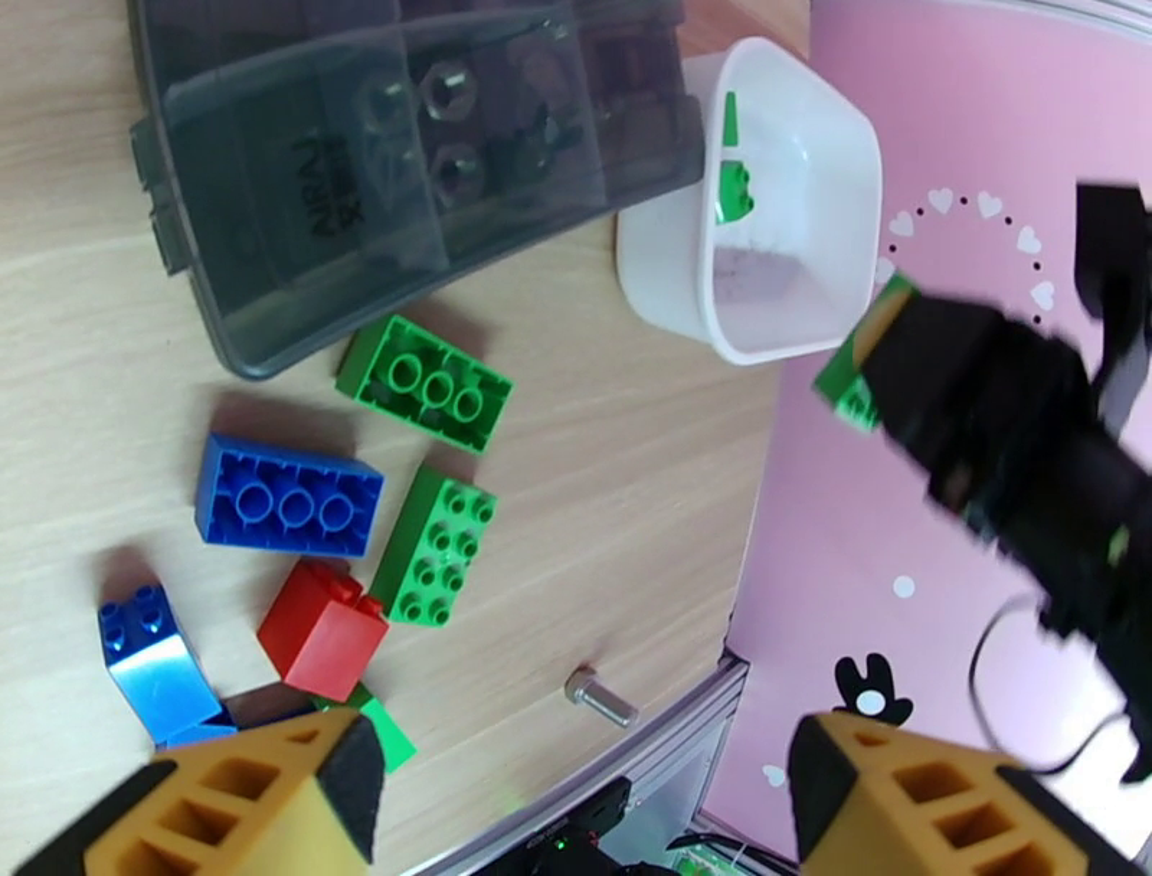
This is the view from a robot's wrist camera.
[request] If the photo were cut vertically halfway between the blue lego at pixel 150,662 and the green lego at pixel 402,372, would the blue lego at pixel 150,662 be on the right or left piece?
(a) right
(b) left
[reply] b
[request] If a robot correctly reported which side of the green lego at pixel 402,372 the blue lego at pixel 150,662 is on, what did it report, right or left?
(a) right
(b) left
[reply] b
